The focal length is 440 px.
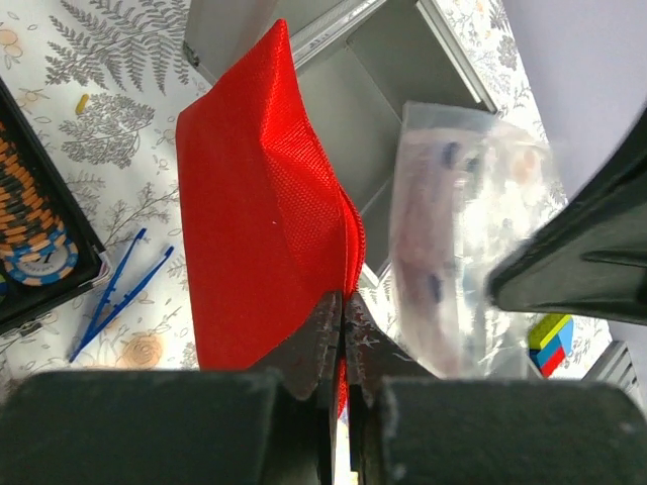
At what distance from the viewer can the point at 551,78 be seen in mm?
690

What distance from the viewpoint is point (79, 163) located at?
33.3 cm

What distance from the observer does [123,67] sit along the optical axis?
361 mm

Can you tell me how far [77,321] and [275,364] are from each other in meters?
0.29

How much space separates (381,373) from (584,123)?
75.7cm

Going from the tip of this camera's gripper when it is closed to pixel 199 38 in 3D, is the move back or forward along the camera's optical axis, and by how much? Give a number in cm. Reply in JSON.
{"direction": "forward", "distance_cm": 9.4}

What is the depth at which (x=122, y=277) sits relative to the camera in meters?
0.34

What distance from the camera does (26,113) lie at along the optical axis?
32.0 cm

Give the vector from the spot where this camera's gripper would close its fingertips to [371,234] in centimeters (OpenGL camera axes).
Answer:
(3.9, 2.7, -25.7)

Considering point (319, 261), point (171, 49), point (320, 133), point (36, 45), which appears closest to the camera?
point (319, 261)

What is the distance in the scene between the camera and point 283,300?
0.521ft

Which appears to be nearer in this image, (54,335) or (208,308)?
(208,308)

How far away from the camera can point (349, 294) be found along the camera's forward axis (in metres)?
0.14

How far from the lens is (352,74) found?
1.591 feet

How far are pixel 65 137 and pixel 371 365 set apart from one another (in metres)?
0.33

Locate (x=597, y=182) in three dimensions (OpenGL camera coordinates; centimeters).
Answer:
(10.3, 2.2, -15.6)

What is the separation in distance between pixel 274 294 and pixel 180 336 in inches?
8.72

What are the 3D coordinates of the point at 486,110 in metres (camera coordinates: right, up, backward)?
(0.170, 0.137, -0.443)

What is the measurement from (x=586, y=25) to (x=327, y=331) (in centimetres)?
74.1

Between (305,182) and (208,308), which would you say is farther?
(208,308)

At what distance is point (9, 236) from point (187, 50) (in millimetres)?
156

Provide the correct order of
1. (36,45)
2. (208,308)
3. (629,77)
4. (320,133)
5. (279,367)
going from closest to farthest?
(279,367)
(208,308)
(36,45)
(320,133)
(629,77)

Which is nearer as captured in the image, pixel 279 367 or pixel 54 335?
pixel 279 367

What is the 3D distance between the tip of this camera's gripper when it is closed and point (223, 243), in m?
0.06

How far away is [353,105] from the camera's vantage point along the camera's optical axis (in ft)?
1.58

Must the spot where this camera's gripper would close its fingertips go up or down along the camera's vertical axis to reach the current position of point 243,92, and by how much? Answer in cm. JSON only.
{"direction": "up", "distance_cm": 7.5}

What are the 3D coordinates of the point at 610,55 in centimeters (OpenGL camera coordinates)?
(42.5, 27.8, -61.8)
